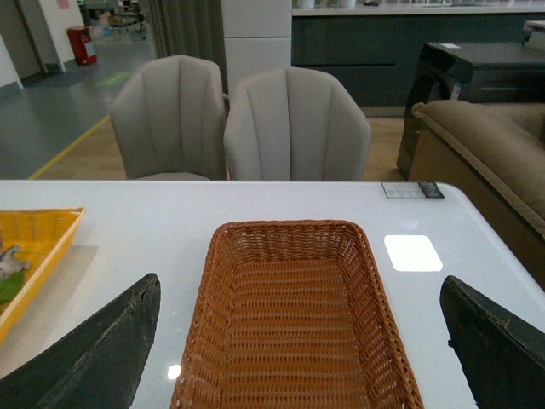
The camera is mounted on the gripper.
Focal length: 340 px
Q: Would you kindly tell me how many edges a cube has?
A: Twelve edges
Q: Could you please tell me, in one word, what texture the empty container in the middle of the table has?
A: Woven
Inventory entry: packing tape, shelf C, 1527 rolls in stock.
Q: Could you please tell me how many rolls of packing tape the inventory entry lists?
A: The entry lists 1527 rolls of packing tape.
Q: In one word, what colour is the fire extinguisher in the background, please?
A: Red
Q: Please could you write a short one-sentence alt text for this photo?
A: An empty basket sits on a white table between two dark gripper fingers, with two padded chairs behind it.
Q: Please estimate how far the brown wicker basket at x=294, y=324 lies ahead of the gripper tips along its pointing axis.
A: 25.0 centimetres
